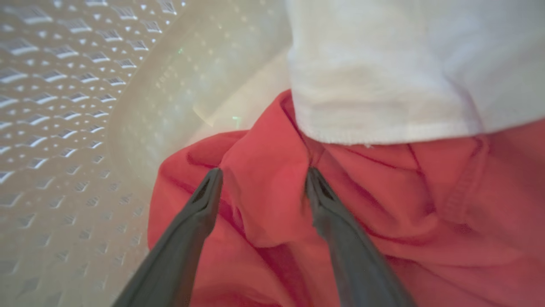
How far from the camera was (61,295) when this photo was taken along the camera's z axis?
0.324 feet

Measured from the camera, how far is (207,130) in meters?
0.144

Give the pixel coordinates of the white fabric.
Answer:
(383, 63)

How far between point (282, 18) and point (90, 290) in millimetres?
191

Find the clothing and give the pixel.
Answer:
(383, 204)

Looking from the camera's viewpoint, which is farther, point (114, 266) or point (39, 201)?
point (114, 266)

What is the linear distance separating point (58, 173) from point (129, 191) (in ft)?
0.157

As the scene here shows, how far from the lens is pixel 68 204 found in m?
0.113

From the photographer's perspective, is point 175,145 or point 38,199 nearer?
point 38,199

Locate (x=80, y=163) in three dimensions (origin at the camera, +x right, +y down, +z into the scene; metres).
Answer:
(-0.111, 0.010, 0.118)

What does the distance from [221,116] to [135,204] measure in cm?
9.3

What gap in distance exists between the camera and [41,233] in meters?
0.098

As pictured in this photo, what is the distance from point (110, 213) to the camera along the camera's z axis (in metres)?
0.135

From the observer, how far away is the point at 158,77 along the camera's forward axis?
0.123 m

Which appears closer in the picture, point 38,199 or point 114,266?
point 38,199

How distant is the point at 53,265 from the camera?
0.101 m

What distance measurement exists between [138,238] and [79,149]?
0.240 feet

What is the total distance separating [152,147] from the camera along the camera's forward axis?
14.7cm

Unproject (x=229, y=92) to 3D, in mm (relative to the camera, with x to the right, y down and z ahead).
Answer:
(-27, -36, 138)
